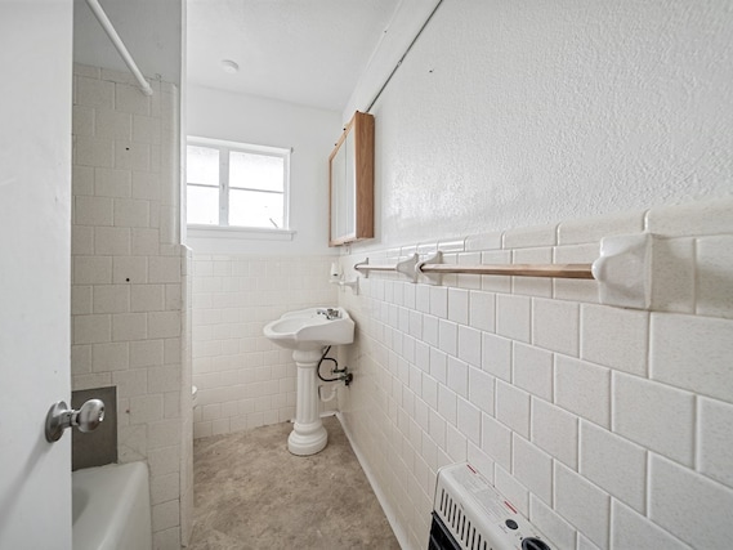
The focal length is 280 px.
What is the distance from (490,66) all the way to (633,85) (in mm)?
441

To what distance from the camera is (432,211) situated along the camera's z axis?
3.55 ft

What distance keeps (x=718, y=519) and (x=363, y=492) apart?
60.7 inches

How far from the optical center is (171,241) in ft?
4.21

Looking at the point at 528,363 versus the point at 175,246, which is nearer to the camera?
the point at 528,363

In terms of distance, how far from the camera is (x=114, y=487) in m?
1.10

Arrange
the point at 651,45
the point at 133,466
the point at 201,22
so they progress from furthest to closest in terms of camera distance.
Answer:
the point at 201,22 > the point at 133,466 > the point at 651,45

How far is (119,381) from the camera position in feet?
4.01

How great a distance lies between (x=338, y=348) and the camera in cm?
221

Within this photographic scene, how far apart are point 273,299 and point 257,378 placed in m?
0.61

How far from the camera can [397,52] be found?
1365 millimetres

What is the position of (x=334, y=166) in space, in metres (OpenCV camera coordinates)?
(-0.23, -0.83, 2.17)

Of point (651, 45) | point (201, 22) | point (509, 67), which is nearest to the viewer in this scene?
point (651, 45)

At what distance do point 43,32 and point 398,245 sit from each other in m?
1.12

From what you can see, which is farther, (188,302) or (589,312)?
(188,302)

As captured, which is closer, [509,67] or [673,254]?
[673,254]

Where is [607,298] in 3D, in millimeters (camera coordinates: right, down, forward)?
(420, 40, 461)

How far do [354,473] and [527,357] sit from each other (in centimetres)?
151

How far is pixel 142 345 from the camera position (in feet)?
4.08

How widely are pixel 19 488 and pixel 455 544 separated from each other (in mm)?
859

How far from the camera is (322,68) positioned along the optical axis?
6.13 feet

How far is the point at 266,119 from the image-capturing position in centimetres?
223

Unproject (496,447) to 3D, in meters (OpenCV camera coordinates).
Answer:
(0.35, 0.46, 0.73)
